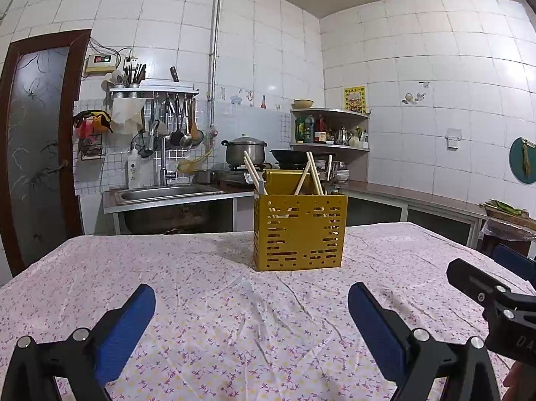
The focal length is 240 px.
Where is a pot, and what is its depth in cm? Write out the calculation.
Position in the image: (255, 147)
Endpoints: (225, 153), (264, 148)
Size in the image = sqrt((264 - 225)**2 + (153 - 148)**2) = 39 px
Physical size ~ 23.7 cm
Depth = focal length * physical size / size in the image = 240 * 23.7 / 39 = 145.8 cm
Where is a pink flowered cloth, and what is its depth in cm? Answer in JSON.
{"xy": [251, 366], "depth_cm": 19.1}
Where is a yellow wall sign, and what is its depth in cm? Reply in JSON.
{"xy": [355, 97], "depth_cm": 190.8}
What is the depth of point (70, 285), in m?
0.28
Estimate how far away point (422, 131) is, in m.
1.46
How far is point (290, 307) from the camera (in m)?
0.28
